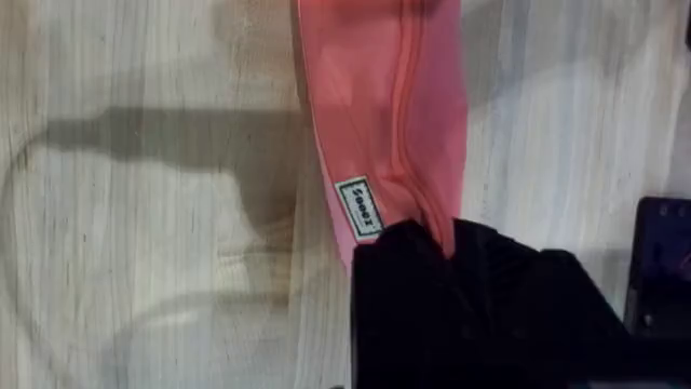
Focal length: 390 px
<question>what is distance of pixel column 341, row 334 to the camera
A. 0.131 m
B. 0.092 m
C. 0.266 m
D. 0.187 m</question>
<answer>C.</answer>
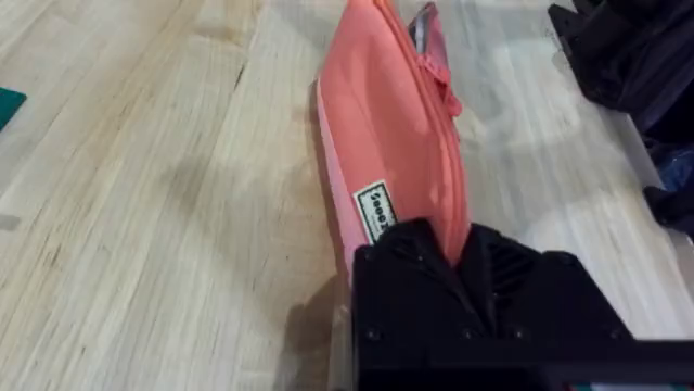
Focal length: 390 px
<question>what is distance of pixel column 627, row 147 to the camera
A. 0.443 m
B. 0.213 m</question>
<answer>A.</answer>
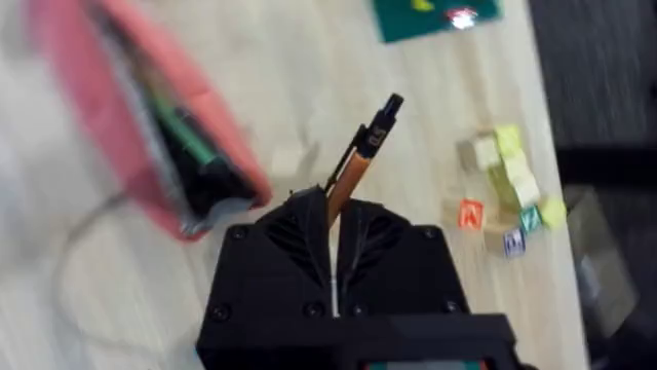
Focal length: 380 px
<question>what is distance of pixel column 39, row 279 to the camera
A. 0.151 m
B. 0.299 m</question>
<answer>B.</answer>
